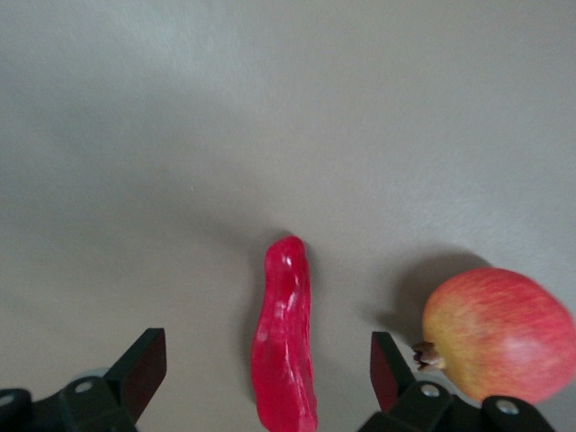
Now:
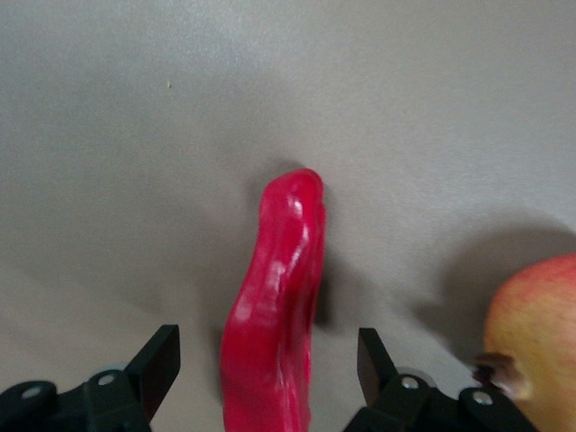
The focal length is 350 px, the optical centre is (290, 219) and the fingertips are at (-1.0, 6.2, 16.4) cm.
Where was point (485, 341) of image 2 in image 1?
[421, 334]
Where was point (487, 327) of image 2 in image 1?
[421, 325]
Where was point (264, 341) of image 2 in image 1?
[278, 353]
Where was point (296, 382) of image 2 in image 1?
[302, 377]
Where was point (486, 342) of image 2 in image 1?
[422, 335]
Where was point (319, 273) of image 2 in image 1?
[308, 302]
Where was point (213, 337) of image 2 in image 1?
[242, 354]
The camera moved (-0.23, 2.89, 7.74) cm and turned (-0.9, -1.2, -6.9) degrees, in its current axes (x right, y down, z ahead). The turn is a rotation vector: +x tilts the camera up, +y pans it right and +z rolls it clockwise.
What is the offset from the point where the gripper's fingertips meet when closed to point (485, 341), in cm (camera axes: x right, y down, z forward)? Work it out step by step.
Same point in image 1: (421, 334)
Lens distortion: small
With the camera's turn undone = (421, 334) rotated by (0.9, 1.2, 6.9) degrees = (414, 344)
Shift in x = 414 − 485 = -71 px
Pixels from centre = 414 − 290 = 124 px
Depth = (focal length × move right − pixels from centre × move ahead) / shift = (350 × (-0.23) − 124 × 7.74) / (-71) = (-80.5 − 959.76) / (-71) = -1040.26 / (-71) = 14.7 cm
Right of the camera = (x − centre x) × depth / focal length = (485 − 290) × 14.7 / 350 = 8.2 cm
Down from the camera = (y − centre y) × depth / focal length = (341 − 219) × 14.7 / 350 = 5.1 cm
Offset = (right, down, depth) − fingertips = (8.2, 5.1, 14.7) − (-1.0, 6.2, 16.4) = (9.2, -1.1, -1.7) cm
Between the fingers? no
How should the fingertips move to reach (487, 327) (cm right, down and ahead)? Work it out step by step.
Same point in image 1: (421, 325)
Lens distortion: small
With the camera's turn undone = (421, 325) rotated by (0.9, 1.2, 6.9) degrees = (415, 335)
Shift in x = 415 − 487 = -72 px
Pixels from centre = 415 − 290 = 125 px
Depth = (focal length × move right − pixels from centre × move ahead) / shift = (350 × (-0.23) − 125 × 7.74) / (-72) = (-80.5 − 967.5) / (-72) = -1048 / (-72) = 14.6 cm
Right of the camera = (x − centre x) × depth / focal length = (487 − 290) × 14.6 / 350 = 8.2 cm
Down from the camera = (y − centre y) × depth / focal length = (327 − 219) × 14.6 / 350 = 4.5 cm
Offset = (right, down, depth) − fingertips = (8.2, 4.5, 14.6) − (-1.0, 6.2, 16.4) = (9.2, -1.7, -1.8) cm
Between the fingers? no
